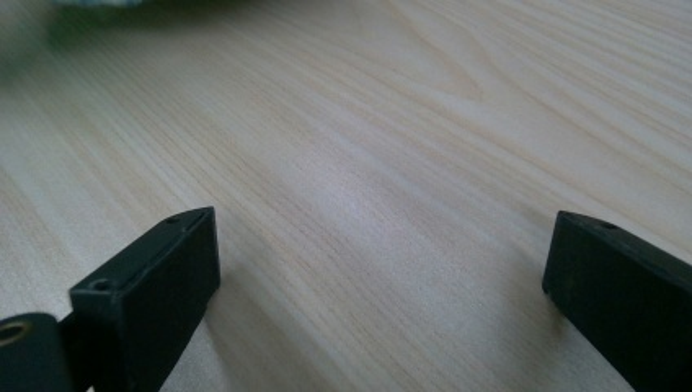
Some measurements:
[request] Depth check: is point (351, 374) in front of point (53, 40) from the camera's point of view? True or false?
[reply] true
[request] does the camera sit more than 3 centimetres from point (152, 244)
True or false?
[reply] true
[request] quick q: point (412, 206) under 20 centimetres from the cam? True or false?
[reply] true
[request] What depth would a depth sensor at the camera report for point (389, 263)?
[reply] about 10.2 centimetres
[request] Measure the straight-line distance from point (152, 244) to point (351, 374).
[reply] about 5.8 centimetres
[request] Can you tell how far point (434, 227) is from the camera?
[reply] about 10.8 centimetres
[request] Camera distance of point (436, 164)?
[reply] about 11.8 centimetres
